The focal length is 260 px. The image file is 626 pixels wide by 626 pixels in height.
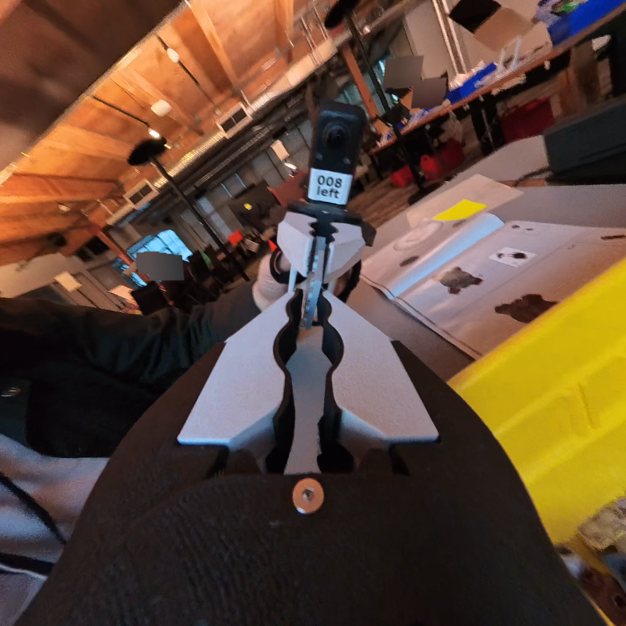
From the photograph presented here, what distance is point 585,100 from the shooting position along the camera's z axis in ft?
7.767

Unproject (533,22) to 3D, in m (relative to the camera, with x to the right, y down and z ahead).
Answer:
(1.327, -1.747, 1.582)

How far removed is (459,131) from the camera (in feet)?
11.336

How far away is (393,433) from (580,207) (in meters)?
0.373

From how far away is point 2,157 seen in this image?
2.387 m

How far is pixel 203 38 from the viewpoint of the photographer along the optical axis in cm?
403.5

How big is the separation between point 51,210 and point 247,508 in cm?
713.4

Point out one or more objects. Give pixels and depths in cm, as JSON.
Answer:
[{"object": "yellow bin", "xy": [542, 389], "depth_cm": 8.5}]

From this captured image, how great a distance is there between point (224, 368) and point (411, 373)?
2.32 inches

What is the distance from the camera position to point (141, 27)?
2062 millimetres

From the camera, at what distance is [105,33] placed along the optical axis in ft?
6.907

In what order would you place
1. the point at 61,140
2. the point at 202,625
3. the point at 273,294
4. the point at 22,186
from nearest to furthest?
the point at 202,625 < the point at 273,294 < the point at 61,140 < the point at 22,186

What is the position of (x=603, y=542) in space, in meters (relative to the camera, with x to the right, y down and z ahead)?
(0.111, 0.088, 0.101)

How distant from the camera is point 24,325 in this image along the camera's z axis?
1.056 ft

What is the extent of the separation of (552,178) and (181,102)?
6.604 metres

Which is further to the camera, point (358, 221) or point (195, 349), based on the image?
point (195, 349)

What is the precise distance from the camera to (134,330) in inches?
15.85

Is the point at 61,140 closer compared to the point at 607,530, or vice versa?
the point at 607,530
